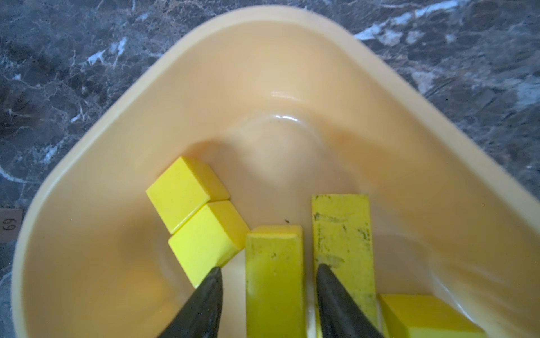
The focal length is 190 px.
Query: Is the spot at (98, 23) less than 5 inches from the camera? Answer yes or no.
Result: No
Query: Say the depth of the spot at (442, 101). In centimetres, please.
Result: 11.5 centimetres
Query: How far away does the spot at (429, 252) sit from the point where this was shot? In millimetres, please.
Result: 102 millimetres
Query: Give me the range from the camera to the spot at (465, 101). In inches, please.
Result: 4.4 inches
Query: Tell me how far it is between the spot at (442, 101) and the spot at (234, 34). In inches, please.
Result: 5.0 inches
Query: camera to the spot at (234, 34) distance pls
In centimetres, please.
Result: 7.6 centimetres
